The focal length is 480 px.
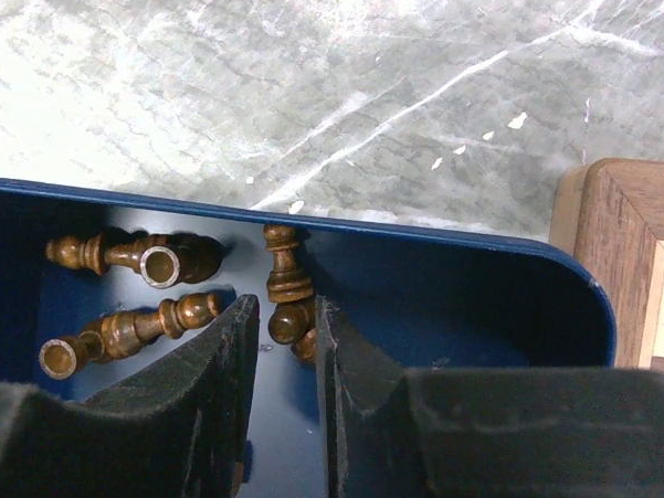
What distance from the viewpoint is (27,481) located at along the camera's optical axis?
0.110 feet

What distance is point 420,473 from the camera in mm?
35

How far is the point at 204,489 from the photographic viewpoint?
0.254 feet

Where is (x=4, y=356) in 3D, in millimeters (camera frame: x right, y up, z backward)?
(-118, -39, -164)

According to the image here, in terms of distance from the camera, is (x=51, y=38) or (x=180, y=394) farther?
(x=51, y=38)

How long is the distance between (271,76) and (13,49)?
0.11 metres

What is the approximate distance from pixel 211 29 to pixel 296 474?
168mm

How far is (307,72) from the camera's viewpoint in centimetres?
17.3

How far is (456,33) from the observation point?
16.8cm

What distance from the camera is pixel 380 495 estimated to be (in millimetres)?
51

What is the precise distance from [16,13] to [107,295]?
11.8cm

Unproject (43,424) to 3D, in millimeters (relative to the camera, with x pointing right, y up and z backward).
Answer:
(-22, -14, -36)

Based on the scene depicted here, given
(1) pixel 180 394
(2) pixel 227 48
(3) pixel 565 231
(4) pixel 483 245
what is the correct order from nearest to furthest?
(1) pixel 180 394 < (4) pixel 483 245 < (3) pixel 565 231 < (2) pixel 227 48

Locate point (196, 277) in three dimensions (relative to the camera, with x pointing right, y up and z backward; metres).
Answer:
(-0.047, -0.010, -0.162)

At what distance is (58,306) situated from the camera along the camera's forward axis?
0.590ft

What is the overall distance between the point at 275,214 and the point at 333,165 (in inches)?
2.44

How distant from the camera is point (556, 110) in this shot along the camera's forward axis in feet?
0.55

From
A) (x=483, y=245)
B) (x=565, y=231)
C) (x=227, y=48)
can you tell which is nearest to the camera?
(x=483, y=245)

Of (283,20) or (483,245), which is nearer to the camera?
(483,245)

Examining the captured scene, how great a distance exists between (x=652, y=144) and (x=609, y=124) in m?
0.01

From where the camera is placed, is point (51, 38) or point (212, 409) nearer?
point (212, 409)

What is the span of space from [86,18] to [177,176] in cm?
7.2

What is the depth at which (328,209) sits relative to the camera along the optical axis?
6.84 inches
